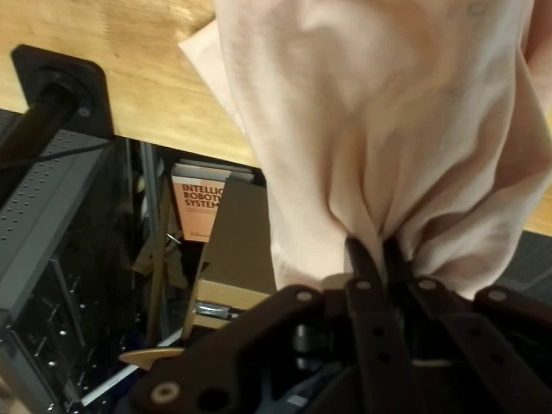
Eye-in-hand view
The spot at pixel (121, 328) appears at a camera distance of 187.4 centimetres.
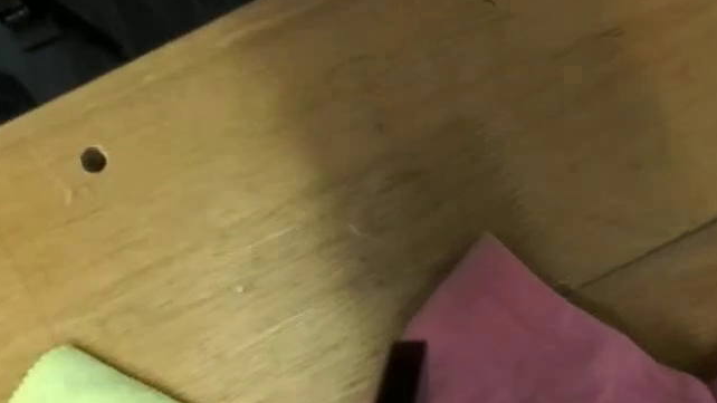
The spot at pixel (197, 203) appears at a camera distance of 30.1 centimetres.
